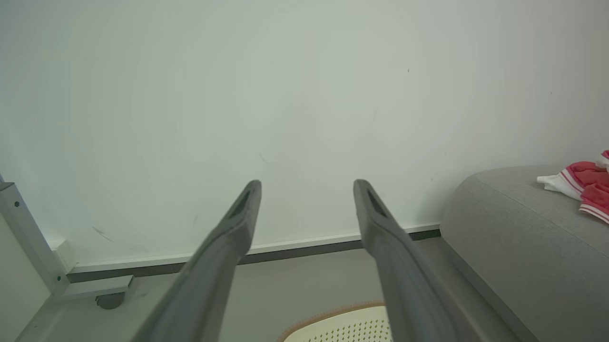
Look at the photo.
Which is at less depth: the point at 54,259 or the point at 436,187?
the point at 54,259
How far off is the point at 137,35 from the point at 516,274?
93.4 cm
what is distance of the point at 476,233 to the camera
58.6 cm
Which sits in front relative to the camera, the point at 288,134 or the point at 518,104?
the point at 288,134
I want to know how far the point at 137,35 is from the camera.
44.9 cm
